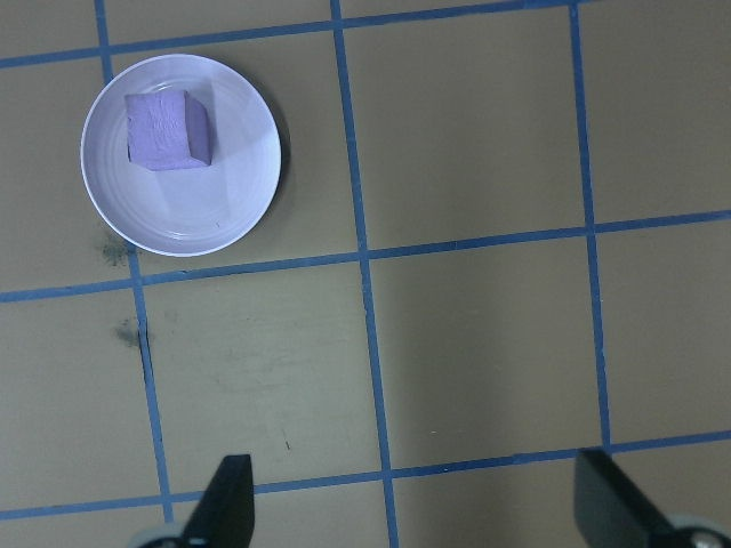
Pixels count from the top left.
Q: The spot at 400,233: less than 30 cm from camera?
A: no
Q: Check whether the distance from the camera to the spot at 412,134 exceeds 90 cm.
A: no
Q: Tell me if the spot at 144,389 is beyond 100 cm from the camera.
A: no
